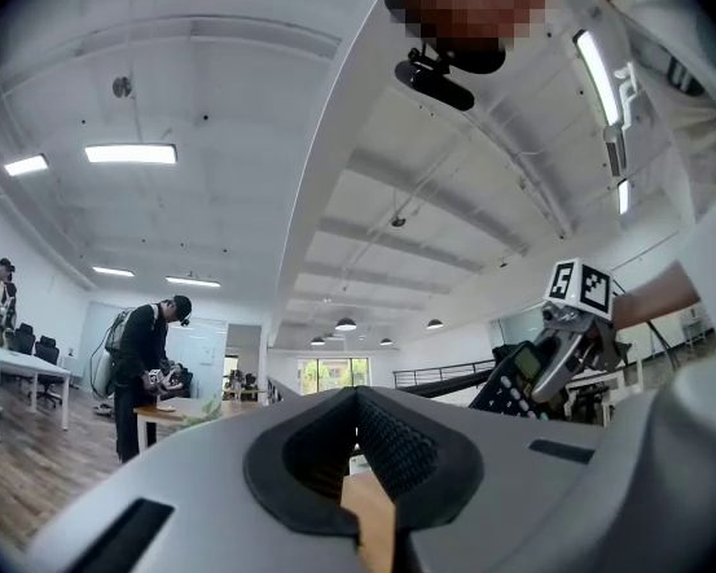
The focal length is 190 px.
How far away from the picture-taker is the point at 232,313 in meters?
4.726

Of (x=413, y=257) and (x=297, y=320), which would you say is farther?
(x=297, y=320)

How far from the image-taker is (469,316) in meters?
5.848

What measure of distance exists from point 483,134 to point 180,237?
18.252ft

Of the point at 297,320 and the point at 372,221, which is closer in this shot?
the point at 372,221

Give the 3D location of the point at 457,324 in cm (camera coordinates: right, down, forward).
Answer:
(340.4, 128.8, 617.7)

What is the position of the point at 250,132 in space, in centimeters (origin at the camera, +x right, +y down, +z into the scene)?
(-132.4, -192.6, 189.7)

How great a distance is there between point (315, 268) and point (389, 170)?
301.5cm

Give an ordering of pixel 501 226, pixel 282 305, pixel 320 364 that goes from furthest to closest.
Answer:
pixel 320 364 → pixel 501 226 → pixel 282 305

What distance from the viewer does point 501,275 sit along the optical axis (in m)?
5.096

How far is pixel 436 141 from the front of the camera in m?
2.155

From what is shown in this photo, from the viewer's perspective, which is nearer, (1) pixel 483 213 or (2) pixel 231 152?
(2) pixel 231 152

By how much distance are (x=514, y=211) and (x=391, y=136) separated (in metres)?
2.980

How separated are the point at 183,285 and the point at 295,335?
13.330 ft

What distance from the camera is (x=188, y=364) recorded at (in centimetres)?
366.4

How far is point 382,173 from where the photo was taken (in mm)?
2576

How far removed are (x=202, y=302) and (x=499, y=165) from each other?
688.2 centimetres

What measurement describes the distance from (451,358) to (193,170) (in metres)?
8.174

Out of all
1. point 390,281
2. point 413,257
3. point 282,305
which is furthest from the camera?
point 390,281

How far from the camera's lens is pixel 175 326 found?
3.848 meters

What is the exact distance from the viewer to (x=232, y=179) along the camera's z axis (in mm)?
2468

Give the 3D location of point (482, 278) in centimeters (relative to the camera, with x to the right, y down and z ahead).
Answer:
(395.6, -29.1, 563.3)

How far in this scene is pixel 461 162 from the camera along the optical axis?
2391mm
